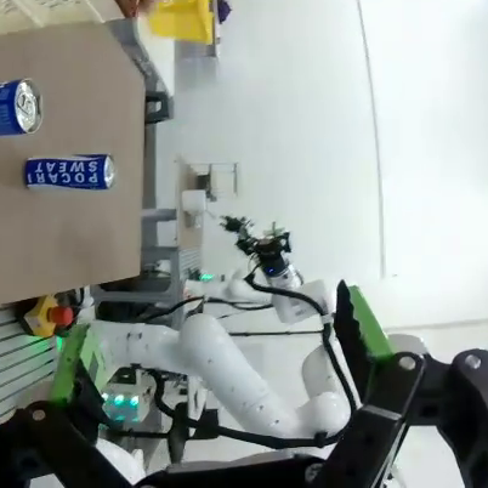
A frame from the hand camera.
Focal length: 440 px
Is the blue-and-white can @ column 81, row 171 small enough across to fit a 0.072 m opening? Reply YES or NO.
YES

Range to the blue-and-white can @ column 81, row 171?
23.8 in

